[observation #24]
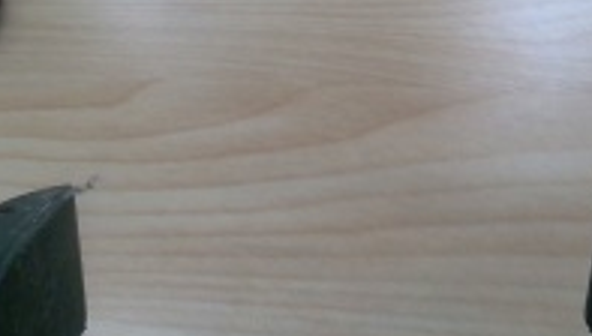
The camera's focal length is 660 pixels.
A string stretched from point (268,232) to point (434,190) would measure 1.7 inches.
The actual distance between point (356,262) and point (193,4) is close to 5.0 inches.
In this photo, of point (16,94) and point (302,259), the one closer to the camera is point (302,259).
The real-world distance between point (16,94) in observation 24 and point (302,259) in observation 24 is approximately 4.9 inches.
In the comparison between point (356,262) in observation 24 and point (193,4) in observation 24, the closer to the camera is point (356,262) in observation 24.
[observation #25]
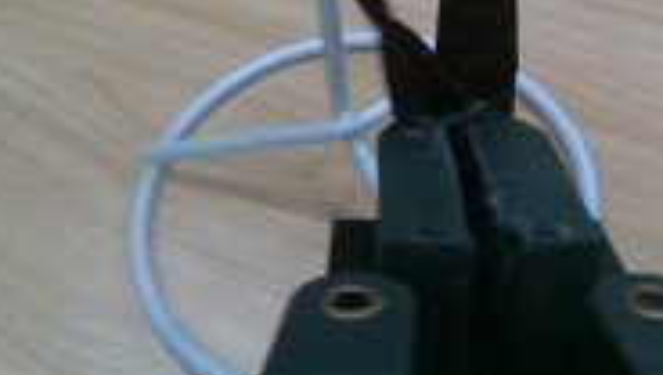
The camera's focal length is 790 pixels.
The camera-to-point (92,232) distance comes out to 9.4 inches.
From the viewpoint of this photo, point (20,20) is 12.0 inches away.
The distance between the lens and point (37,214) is 9.7 inches.
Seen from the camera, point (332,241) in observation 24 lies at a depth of 6.4 inches.
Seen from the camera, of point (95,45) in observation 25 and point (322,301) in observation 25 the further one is point (95,45) in observation 25.
